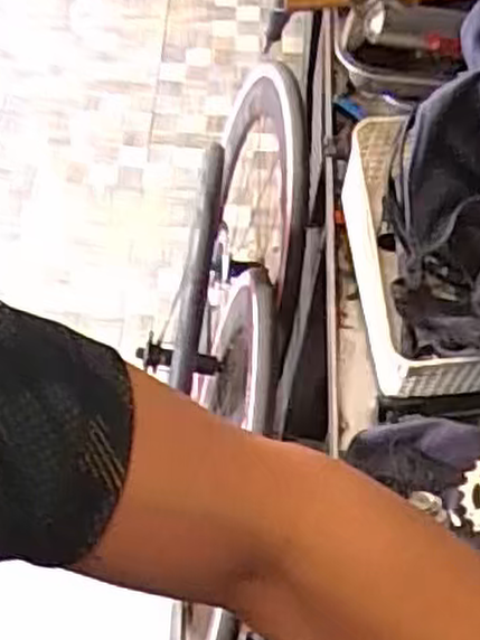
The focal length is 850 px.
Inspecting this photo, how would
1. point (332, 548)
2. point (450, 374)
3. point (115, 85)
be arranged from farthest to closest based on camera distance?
point (115, 85) > point (450, 374) > point (332, 548)

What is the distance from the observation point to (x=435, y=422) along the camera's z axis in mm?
674

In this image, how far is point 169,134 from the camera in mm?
2110

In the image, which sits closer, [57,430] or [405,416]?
[57,430]

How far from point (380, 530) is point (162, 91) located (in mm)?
2038

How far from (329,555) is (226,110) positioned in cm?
196.0

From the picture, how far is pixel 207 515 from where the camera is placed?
291 mm

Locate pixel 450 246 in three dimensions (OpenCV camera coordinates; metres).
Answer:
(0.178, -0.060, 0.738)

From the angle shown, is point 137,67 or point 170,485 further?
point 137,67

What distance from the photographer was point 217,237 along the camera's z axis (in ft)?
4.797

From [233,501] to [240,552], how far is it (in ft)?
0.062

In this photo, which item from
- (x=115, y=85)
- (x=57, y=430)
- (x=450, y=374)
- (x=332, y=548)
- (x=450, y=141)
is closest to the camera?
(x=57, y=430)

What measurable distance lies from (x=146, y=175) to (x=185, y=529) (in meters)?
1.882

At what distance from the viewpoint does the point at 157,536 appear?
0.283 metres

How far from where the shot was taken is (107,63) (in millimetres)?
2329

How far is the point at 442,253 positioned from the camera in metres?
0.738

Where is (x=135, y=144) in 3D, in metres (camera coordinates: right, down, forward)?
(-0.254, -0.419, 2.139)

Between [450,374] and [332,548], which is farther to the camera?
[450,374]

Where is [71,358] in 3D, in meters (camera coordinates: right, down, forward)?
(-0.058, 0.014, 0.291)

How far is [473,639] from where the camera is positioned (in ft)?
0.951

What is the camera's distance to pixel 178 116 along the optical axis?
2140 mm

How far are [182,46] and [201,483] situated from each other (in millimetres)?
2158

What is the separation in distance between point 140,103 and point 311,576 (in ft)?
6.669
